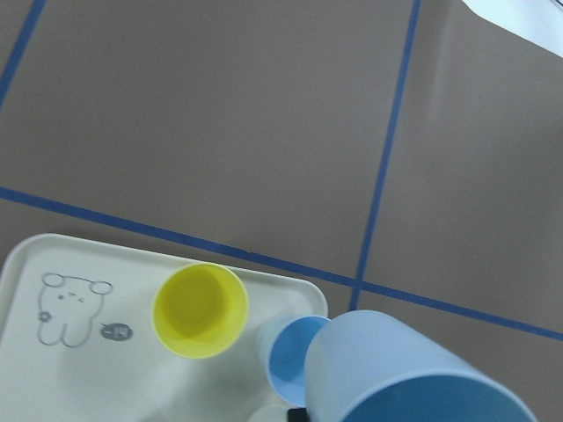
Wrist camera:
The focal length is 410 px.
<question>Need depth of the spot at (130,348) from the camera.</question>
<answer>Close to 0.381 metres.</answer>
<question>Which of the spot at (100,270) or the spot at (548,243) is the shorter distance from the camera?</question>
<answer>That would be the spot at (100,270).</answer>
<question>Camera distance of the spot at (201,385)?</question>
<answer>The depth is 0.393 metres.</answer>
<question>0.81 metres: is the spot at (16,192) farther than that from the camera? (yes/no)</question>
<answer>no</answer>
<question>Compute the depth of the spot at (72,166) in camera coordinates.</question>
<answer>Somewhere near 0.388 metres.</answer>
<question>does the spot at (390,134) exceed 0.69 metres in distance from the camera
(yes/no)</question>
<answer>no</answer>
<question>Distance of the spot at (16,192) relative to the spot at (72,166)?</question>
<answer>About 0.053 metres apart.</answer>
